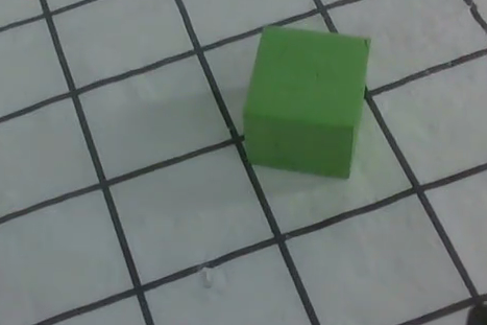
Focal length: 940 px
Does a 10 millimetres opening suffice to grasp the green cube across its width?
no
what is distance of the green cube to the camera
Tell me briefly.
284 millimetres.
